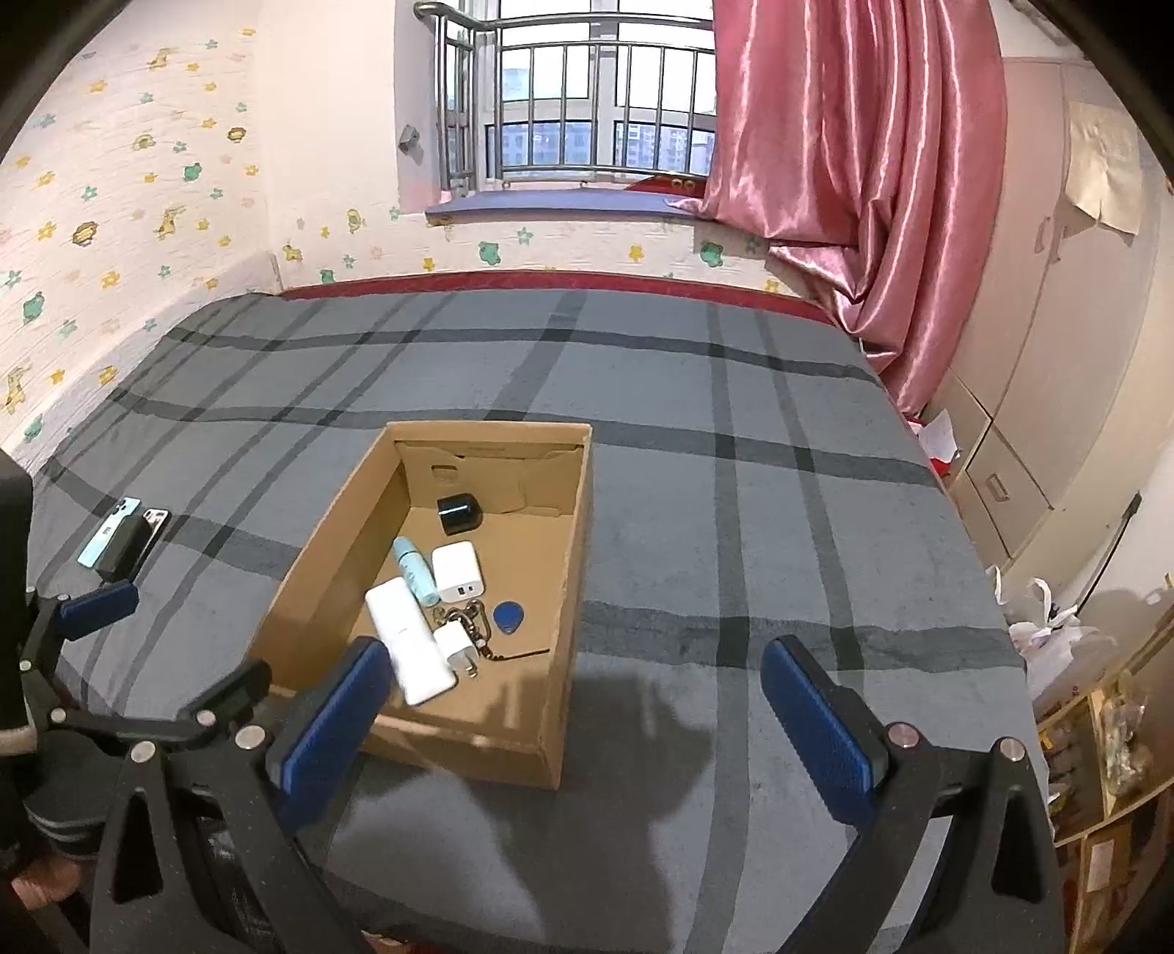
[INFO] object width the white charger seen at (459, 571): 4.5 centimetres
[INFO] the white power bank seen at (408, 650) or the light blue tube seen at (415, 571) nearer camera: The white power bank
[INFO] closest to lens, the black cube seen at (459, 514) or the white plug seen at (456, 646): The white plug
